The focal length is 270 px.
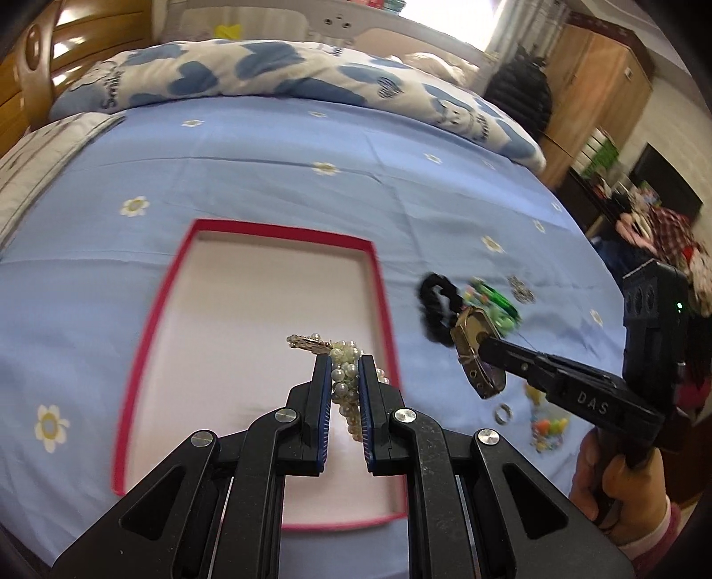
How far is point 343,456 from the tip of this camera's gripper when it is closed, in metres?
0.110

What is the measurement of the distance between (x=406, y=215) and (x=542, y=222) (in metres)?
0.518

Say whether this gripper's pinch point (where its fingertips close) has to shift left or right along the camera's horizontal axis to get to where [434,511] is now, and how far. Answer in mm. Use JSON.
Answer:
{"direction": "right", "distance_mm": 20}

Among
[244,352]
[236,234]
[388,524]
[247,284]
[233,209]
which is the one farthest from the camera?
[233,209]

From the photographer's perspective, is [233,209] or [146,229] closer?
[146,229]

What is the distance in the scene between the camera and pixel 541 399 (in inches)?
10.02

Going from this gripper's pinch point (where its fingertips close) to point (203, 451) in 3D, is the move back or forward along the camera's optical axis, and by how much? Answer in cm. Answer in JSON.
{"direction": "back", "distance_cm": 7.1}

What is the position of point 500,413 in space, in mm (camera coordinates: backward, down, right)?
(-242, 130, 171)

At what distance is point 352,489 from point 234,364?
14.0 cm

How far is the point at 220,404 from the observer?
189 mm

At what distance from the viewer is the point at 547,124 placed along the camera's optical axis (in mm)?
1449

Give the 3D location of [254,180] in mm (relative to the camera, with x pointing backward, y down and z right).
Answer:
(-378, -172, -135)

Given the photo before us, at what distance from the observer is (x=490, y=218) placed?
50.7 centimetres

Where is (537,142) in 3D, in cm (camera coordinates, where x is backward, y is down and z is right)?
(-161.8, -126.3, 162.9)

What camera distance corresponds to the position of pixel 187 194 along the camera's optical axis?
1.073 ft

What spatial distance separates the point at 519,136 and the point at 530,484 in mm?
1324

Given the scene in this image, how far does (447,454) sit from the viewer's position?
2.38 inches

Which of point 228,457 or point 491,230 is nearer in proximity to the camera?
point 228,457

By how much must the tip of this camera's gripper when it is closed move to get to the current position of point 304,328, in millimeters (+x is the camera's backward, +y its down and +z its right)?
(-123, -2, -37)

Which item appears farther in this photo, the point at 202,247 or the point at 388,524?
the point at 202,247

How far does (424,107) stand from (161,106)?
2.654ft

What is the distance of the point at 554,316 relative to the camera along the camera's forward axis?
0.366 metres

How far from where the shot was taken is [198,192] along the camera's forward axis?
0.334 m

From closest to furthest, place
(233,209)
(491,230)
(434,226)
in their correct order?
(233,209) < (434,226) < (491,230)

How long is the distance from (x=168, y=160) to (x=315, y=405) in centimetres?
48.8

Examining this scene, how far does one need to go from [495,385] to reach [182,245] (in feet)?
1.005

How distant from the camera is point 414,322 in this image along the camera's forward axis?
29.4 cm
